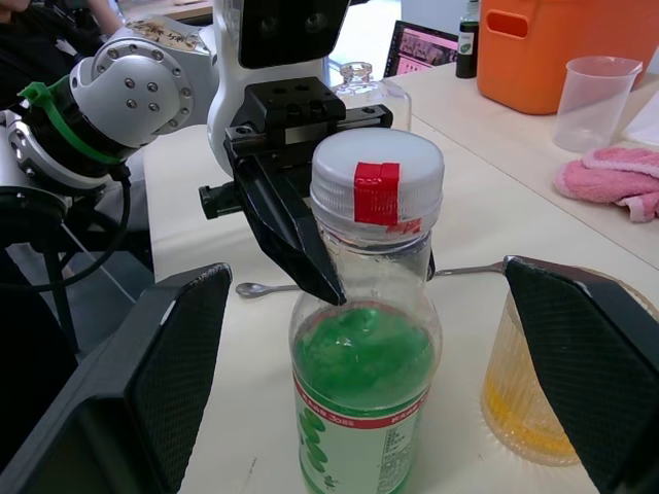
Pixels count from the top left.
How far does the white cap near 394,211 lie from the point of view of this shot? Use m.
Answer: 0.103 m
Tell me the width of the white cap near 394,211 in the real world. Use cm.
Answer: 3.4 cm
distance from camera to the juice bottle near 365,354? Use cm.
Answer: 14.1 cm
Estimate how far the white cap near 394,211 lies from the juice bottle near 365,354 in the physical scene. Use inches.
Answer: 2.4 in
